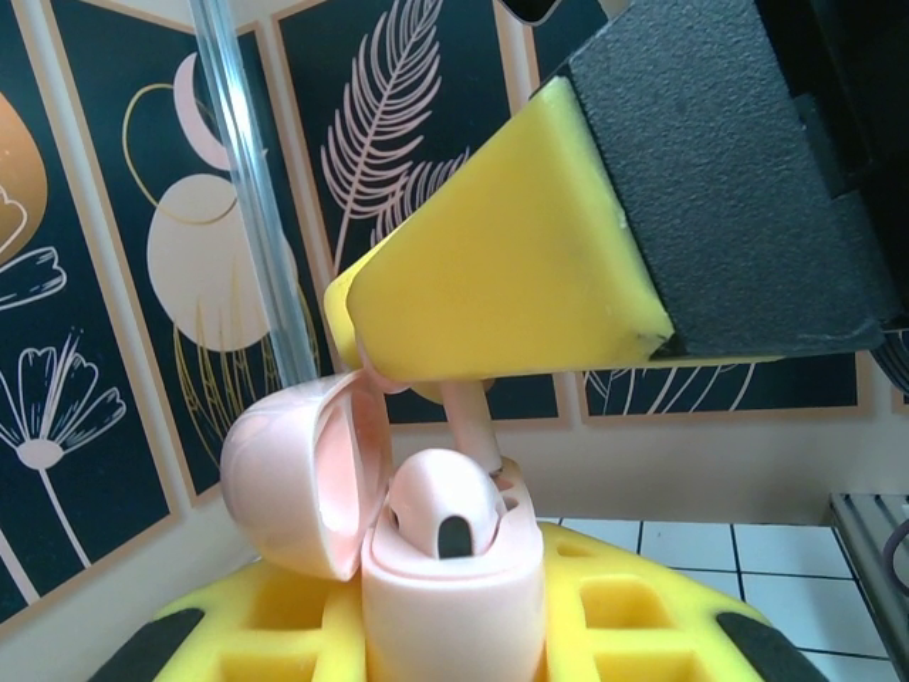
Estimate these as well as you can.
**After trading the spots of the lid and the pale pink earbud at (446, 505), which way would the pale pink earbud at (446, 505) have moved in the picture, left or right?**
left

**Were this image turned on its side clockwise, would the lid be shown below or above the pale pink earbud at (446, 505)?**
above

